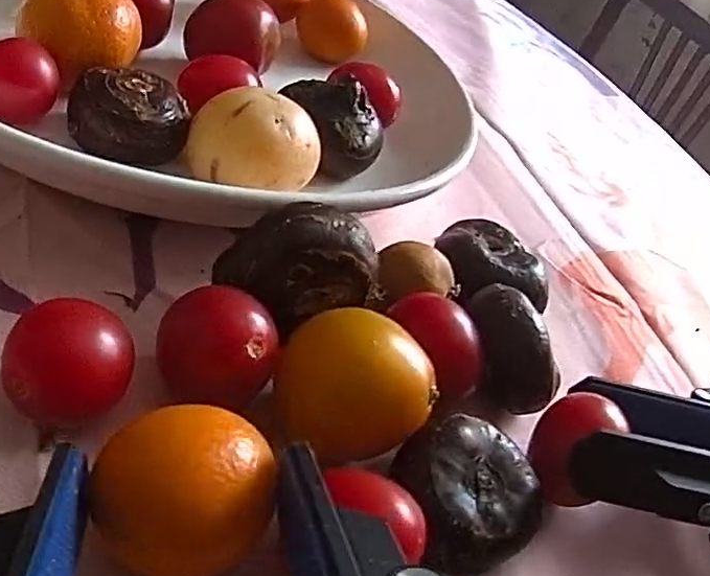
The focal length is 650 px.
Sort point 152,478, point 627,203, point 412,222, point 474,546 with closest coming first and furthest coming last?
point 152,478, point 474,546, point 412,222, point 627,203

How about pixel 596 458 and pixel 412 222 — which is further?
pixel 412 222

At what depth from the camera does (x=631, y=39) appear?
3.084 feet

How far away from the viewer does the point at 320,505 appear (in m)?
0.099

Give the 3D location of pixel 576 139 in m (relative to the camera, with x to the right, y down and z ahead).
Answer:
(0.153, -0.097, 0.408)

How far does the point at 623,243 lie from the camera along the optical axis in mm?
325

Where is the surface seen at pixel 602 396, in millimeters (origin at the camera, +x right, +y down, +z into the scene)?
(77, 31, 185)

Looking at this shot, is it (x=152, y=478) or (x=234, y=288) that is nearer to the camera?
(x=152, y=478)

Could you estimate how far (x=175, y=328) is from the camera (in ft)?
0.461

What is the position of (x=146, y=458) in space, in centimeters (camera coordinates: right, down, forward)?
(-3.6, 3.1, 10.7)

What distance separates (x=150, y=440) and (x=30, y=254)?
0.087 meters

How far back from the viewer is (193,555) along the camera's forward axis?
108 millimetres

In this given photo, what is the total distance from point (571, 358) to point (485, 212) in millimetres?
80

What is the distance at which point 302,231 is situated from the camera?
6.36 inches

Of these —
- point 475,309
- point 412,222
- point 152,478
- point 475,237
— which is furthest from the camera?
point 412,222

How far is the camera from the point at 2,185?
177 mm

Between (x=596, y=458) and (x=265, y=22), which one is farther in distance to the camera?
(x=265, y=22)

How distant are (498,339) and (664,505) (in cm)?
6.8

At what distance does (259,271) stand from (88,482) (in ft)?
0.227

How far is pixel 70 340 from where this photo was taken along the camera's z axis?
0.401 ft

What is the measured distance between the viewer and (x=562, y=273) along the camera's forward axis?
0.272 metres

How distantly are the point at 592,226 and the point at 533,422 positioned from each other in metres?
0.159

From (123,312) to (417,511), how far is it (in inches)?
3.72
